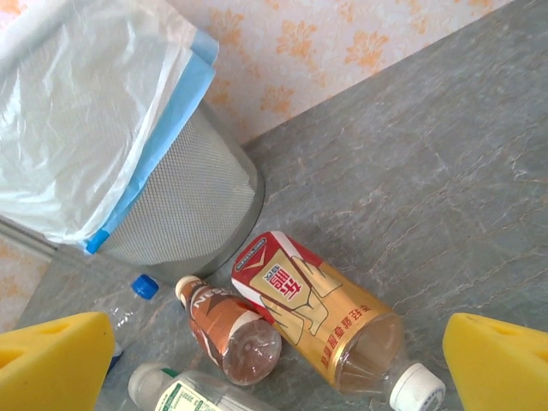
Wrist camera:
If this photo were converted to a disparity image with closer points shown lighter, which would be darker, the tan-labelled bottle at pixel (348, 334) or the blue cap at pixel (143, 286)?
Answer:
the blue cap
Suppose the tan-labelled bottle at pixel (348, 334) is rotated so it points at the white-green bottle at pixel (164, 383). Does it then point left or right in the camera's view?
Answer:
left
If a person looks straight into the lens, is the tan-labelled bottle at pixel (348, 334) on their left side relative to the white-green bottle at pixel (164, 383)?
Answer:
yes
Would it be accurate to say the blue cap at pixel (143, 286) is farther from the camera than the tan-labelled bottle at pixel (348, 334)?
Answer:
yes
